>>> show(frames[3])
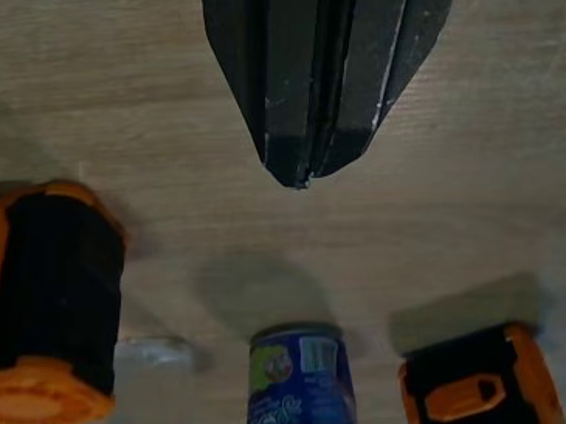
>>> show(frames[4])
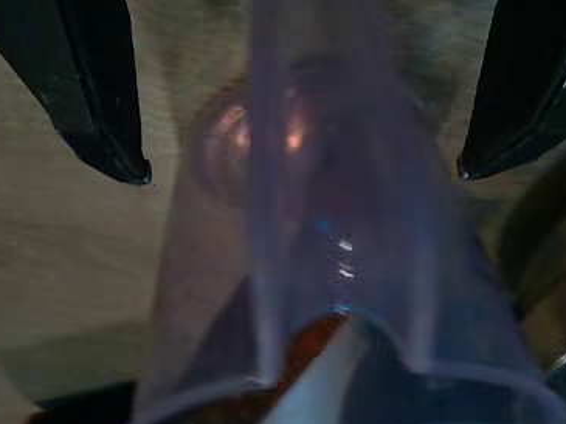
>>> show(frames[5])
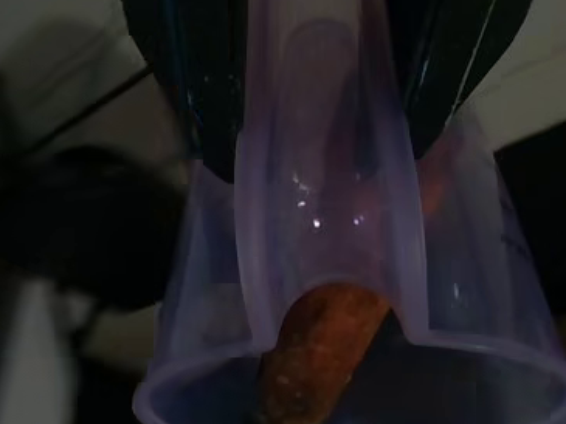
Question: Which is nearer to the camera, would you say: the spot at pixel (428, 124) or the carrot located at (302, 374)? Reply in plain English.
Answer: It's the spot at pixel (428, 124).

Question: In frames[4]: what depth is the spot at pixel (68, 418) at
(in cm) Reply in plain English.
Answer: Roughly 31.9 cm from the viewpoint.

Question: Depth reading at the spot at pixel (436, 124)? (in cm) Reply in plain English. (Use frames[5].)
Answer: Depth: 8.7 cm.

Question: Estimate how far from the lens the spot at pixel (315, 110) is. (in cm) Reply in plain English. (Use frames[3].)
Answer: 8.3 cm or so.

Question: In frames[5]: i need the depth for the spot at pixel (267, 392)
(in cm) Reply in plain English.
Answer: It's 12.4 cm away.

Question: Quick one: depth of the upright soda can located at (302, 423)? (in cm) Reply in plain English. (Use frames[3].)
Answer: Depth: 33.2 cm.

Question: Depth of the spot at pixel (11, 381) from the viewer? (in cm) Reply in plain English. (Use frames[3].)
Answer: 19.9 cm or so.

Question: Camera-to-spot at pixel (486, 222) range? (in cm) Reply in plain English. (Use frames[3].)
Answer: Approximately 28.8 cm.

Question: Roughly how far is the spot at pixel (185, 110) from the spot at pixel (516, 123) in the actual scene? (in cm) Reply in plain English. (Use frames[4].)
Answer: ~10.7 cm

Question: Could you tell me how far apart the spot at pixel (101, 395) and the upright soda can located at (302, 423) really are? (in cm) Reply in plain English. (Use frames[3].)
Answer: The distance is about 14.0 cm.

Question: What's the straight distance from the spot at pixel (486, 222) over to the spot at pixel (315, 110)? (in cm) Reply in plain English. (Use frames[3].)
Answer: Around 22.4 cm, point to point.

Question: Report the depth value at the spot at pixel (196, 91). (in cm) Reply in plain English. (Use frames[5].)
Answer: 7.8 cm, roughly.

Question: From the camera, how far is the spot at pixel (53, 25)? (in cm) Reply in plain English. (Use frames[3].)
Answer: I'd estimate 18.3 cm.

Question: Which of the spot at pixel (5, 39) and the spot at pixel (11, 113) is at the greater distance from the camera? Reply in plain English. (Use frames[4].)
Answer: The farther one is the spot at pixel (11, 113).

